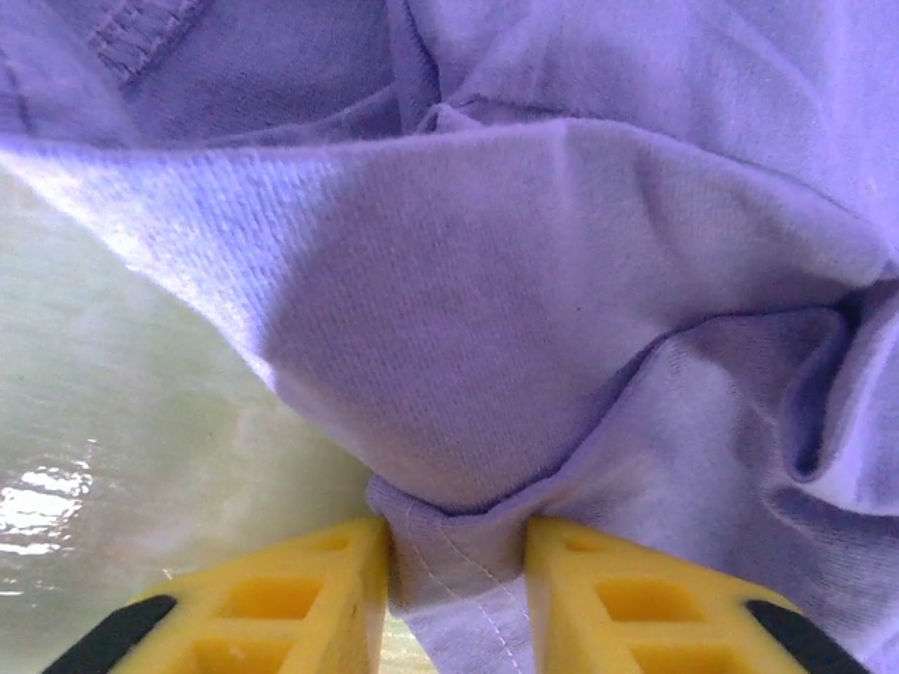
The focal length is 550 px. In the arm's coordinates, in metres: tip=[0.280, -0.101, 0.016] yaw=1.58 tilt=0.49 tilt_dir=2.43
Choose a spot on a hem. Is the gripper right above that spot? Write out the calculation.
Hem: at (453, 555)
Where the gripper would land: (455, 509)
Error right in the image ≈ -0.004 m
Error up in the image ≈ -0.003 m
Image right, in the arm's axes = (cos(yaw), sin(yaw)) = (cos(1.58), sin(1.58)) = (-0.009, 1.000)
Image up, in the arm's axes = (-sin(yaw), cos(yaw)) = (-1.000, -0.009)
Move = error right × image right + error up × image up = -0.004 × (-0.009, 1.000) + (-0.003) × (-1.000, -0.009) = (0.003, -0.004) m
Goal = tip + move = (0.280, -0.101) + (0.003, -0.004) = (0.283, -0.105) m
Length of the move = √(0.003² + (-0.004)²) = 0.005 m
Lined up (within 0.02 m)? 0.005 < 0.02, so yes
